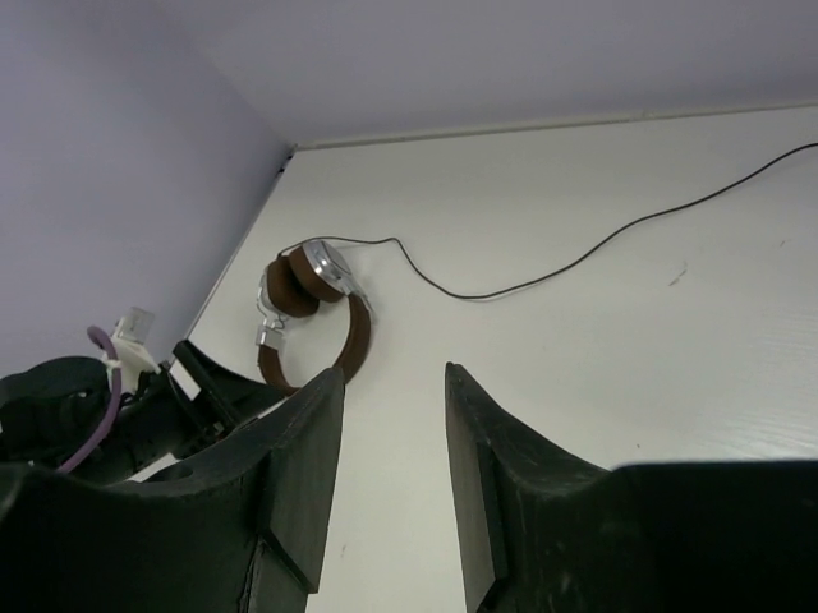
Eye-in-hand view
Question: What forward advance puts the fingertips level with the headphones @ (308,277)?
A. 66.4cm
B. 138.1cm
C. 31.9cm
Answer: C.

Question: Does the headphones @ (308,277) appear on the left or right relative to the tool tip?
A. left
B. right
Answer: A.

